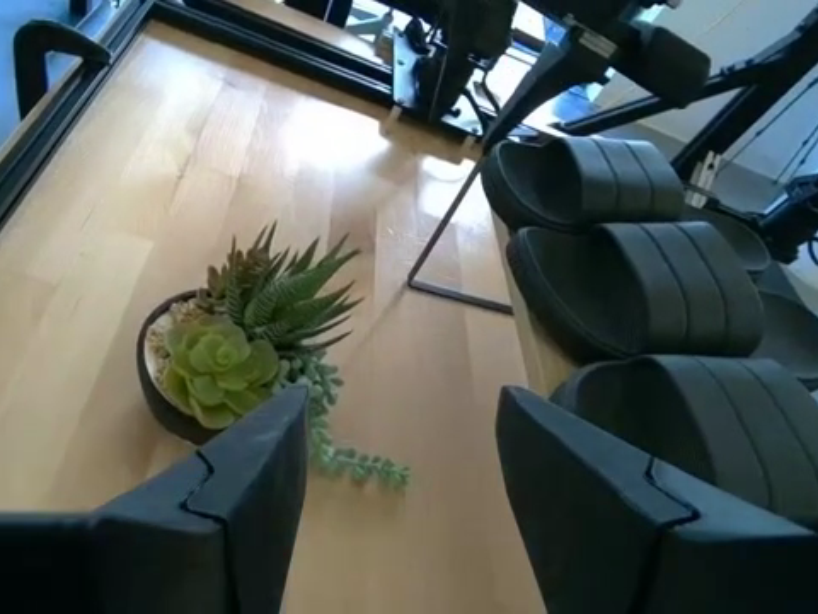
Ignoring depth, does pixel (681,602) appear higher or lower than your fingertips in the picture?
lower
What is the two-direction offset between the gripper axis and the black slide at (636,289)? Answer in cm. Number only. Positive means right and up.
13.5, -3.1
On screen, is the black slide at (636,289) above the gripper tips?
yes
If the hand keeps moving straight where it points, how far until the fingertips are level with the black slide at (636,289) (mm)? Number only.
177
